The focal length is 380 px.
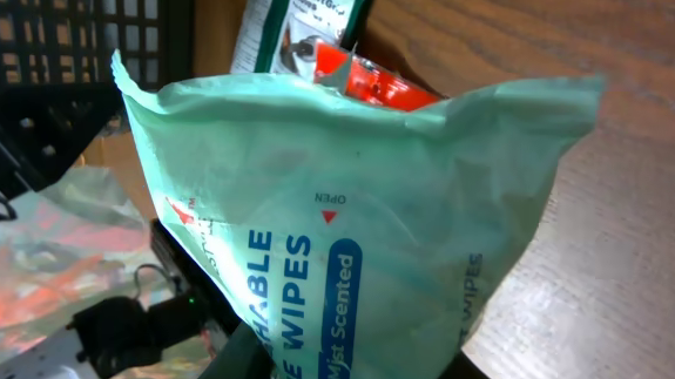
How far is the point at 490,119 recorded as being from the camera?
66mm

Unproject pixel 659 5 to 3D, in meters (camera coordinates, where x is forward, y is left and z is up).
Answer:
(0.167, -0.140, 0.080)

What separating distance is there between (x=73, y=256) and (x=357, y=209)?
1.15m

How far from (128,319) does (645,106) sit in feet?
1.74

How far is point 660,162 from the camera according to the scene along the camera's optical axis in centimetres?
17.6

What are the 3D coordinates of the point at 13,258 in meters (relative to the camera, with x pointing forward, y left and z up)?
(0.889, 0.778, -0.167)

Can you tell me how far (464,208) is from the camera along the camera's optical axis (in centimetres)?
6.5

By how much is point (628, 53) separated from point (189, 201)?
0.671ft

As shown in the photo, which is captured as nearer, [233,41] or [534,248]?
[534,248]

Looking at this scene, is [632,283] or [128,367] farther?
[128,367]

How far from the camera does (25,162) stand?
0.795ft

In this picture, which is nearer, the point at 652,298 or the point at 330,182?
the point at 330,182

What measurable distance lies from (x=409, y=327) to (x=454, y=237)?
0.02 m

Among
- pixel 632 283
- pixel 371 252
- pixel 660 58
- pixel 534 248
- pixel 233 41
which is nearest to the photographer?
pixel 371 252

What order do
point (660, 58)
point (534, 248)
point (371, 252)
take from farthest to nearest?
1. point (534, 248)
2. point (660, 58)
3. point (371, 252)

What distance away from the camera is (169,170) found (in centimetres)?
7.3

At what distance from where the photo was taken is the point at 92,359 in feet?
1.38

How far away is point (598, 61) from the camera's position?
7.31 inches

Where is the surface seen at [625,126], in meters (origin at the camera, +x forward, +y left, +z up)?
(0.182, -0.137, 0.030)

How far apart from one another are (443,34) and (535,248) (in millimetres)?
141

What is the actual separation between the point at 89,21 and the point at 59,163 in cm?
21.4

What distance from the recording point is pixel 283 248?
6.5 centimetres

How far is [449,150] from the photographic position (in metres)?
0.07
